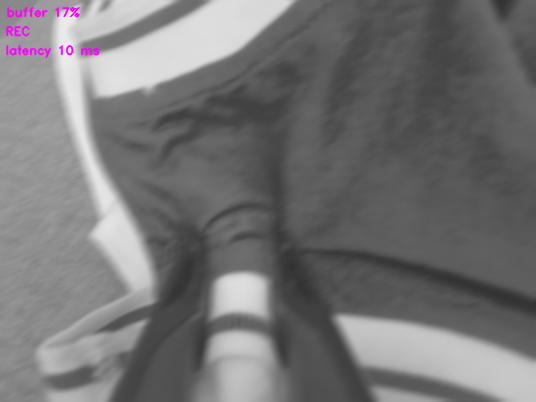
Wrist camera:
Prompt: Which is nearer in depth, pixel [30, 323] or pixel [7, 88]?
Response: Should be pixel [30, 323].

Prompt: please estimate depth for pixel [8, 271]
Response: The camera is 115 millimetres from pixel [8, 271].

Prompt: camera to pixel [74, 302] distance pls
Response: That's 109 millimetres.

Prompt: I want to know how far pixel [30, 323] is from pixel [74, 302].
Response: Best guess: 13 millimetres.

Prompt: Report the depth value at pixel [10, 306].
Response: Approximately 110 millimetres.

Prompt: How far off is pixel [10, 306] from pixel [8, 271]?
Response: They're about 11 millimetres apart.

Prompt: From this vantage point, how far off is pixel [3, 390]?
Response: Roughly 100 millimetres.

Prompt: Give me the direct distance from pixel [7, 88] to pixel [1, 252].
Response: Somewhere around 73 millimetres.

